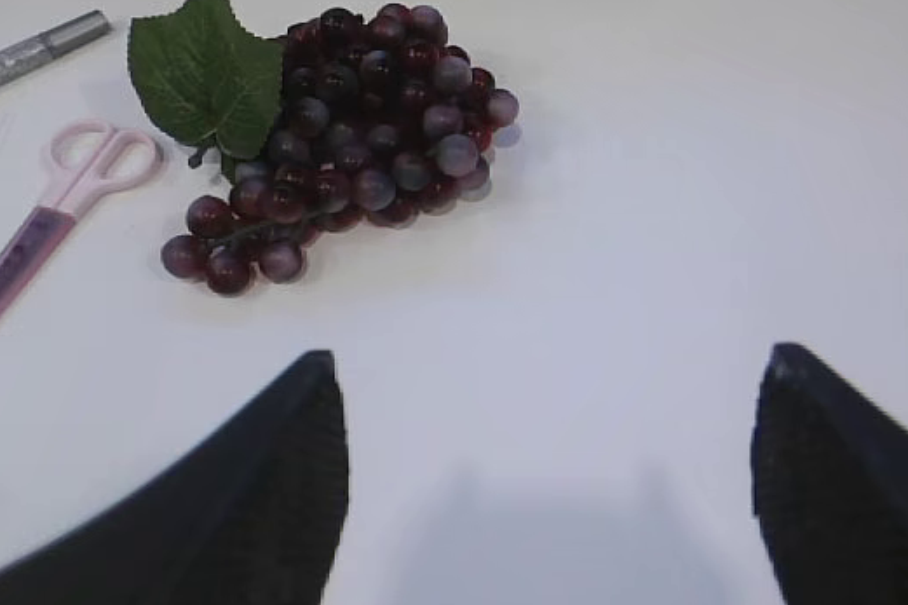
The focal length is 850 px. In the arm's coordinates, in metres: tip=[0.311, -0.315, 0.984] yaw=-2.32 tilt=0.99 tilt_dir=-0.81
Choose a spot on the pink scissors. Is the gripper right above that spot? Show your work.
Pink scissors: pixel (77, 185)
Spot straight below the gripper: (487, 593)
Offset right in the image ≈ -0.191 m
Offset up in the image ≈ 0.176 m
Image right, in the arm's axes = (cos(yaw), sin(yaw)) = (cos(-2.32), sin(-2.32)) = (-0.681, -0.732)
Image up, in the arm's axes = (-sin(yaw), cos(yaw)) = (0.732, -0.681)
Move = offset right × image right + offset up × image up = -0.191 × (-0.681, -0.732) + 0.176 × (0.732, -0.681) = (0.259, 0.020) m
Goal = tip + move = (0.311, -0.315) + (0.259, 0.020) = (0.570, -0.295) m
Length of the move = √(0.259² + 0.020²) = 0.260 m
Lined up (within 0.02 m)? 0.260 ≥ 0.02, so no
